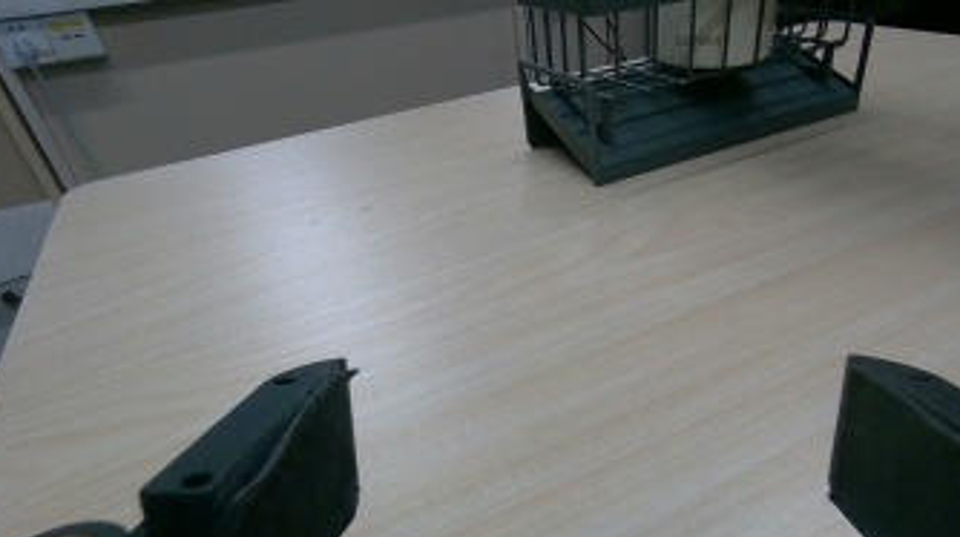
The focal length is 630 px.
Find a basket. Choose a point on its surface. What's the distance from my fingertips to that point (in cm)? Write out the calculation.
Where the fingertips would meet: pixel (599, 386), depth: about 11.4 cm
Basket: pixel (691, 93), depth: about 44.0 cm
Forward = object depth - fingertip depth = 44.0 - 11.4 = 32.6 cm
Right of the fingertips: about 9.3 cm
Down from the fingertips: about -18.6 cm
Distance = sqrt(forward^2 + right^2 + down^2) = sqrt(32.6^2 + 9.3^2 + (-18.6)^2) = 38.7 cm
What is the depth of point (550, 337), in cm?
27.1
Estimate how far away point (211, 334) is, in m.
0.297
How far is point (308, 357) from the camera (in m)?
0.276
